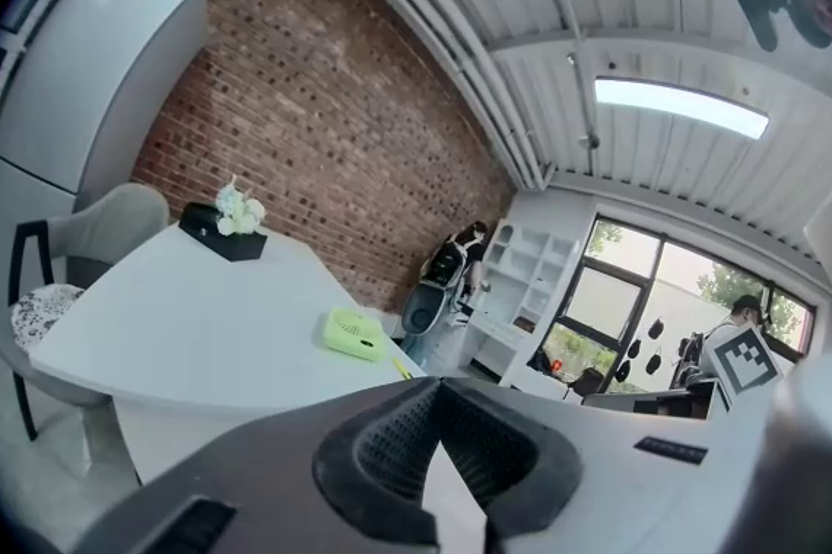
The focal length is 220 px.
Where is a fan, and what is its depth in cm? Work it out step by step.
Position in the image: (353, 333)
Edges: (326, 324), (385, 343)
Span in pixels = sqrt((385 - 326)^2 + (343 - 324)^2) = 62 px
Real span ≈ 12.4 cm
Distance from the camera = focal length * real span / span in pixels = 220 * 12.4 / 62 = 44.0 cm
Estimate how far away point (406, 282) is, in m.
2.12
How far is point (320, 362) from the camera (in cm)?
32.5
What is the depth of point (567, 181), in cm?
254.3
